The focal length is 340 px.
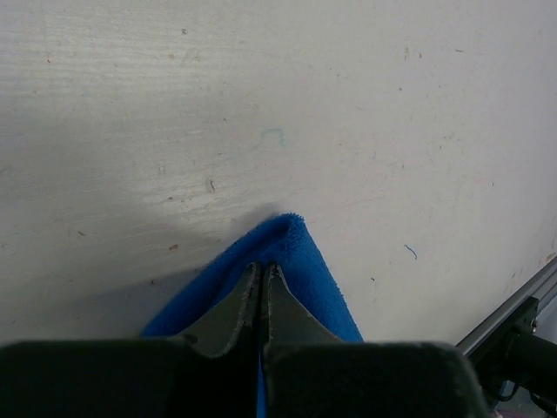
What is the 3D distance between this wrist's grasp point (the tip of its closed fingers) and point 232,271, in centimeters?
1.5

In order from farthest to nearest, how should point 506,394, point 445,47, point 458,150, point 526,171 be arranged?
1. point 506,394
2. point 526,171
3. point 458,150
4. point 445,47

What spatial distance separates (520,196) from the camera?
369 mm

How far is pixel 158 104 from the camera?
0.394 ft

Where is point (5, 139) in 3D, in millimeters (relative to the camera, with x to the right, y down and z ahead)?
(-80, -21, 96)

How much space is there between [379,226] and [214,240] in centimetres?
11.6

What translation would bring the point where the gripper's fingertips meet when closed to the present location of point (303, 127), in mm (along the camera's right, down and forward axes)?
(17, -65, 14)

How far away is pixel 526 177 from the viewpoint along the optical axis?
36.8 cm

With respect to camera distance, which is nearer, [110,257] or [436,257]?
[110,257]

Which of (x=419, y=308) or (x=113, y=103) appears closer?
(x=113, y=103)

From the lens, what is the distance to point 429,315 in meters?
0.291

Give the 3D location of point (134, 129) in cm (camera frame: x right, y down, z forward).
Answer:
(-5.2, -2.9, 11.7)

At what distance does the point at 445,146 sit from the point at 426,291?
0.117 metres

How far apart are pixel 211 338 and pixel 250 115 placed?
9.7 centimetres

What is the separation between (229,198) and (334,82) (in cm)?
8.0

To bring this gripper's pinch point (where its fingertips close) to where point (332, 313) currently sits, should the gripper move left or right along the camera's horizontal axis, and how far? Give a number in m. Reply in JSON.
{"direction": "right", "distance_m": 0.030}

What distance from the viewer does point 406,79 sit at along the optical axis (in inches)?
8.03

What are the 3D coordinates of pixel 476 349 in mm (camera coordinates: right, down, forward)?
(213, 153, 372)

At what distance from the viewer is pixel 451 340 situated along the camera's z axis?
1.098ft

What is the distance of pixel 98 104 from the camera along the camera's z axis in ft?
0.356

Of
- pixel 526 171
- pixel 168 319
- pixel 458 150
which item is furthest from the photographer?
pixel 526 171

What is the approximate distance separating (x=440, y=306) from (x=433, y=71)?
199mm

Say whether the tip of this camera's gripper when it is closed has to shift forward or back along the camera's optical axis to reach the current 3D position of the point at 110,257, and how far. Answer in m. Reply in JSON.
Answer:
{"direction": "back", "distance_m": 0.028}

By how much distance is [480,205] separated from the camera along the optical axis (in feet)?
1.015

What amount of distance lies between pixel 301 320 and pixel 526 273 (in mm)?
488

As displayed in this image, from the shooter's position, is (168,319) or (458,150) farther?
(458,150)

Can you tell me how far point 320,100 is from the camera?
0.165 metres
